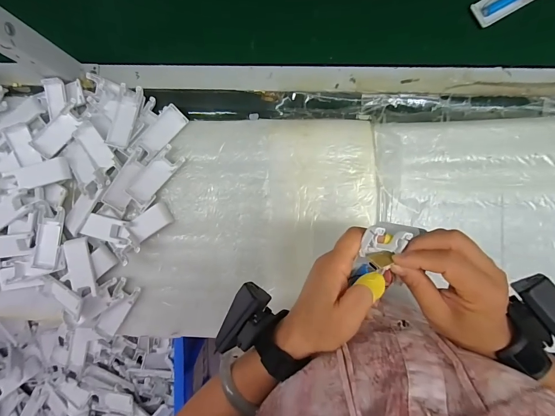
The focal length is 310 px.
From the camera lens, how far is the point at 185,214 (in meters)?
0.510

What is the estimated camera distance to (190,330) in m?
0.508

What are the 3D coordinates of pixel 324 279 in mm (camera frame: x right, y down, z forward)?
(41, 63, 285)

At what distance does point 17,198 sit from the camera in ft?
1.531

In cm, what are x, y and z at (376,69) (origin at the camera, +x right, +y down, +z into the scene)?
(15.2, -21.6, 50.7)

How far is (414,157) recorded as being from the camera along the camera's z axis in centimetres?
50.3

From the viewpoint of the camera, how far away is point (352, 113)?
1.682 feet

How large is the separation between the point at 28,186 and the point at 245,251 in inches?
14.67

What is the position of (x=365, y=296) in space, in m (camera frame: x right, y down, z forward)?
(0.070, 0.072, 0.263)

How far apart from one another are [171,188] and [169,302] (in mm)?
190

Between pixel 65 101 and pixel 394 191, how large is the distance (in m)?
0.552

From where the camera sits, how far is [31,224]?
47.8 cm

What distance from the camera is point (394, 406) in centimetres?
23.2

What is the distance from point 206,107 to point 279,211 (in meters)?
0.215

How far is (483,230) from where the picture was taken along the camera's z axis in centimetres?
50.6

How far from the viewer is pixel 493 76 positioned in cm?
50.6

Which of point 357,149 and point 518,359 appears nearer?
point 518,359

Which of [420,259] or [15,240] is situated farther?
[15,240]

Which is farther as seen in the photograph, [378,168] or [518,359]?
[378,168]

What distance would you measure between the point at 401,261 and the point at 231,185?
0.993 ft

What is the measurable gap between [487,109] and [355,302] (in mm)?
415
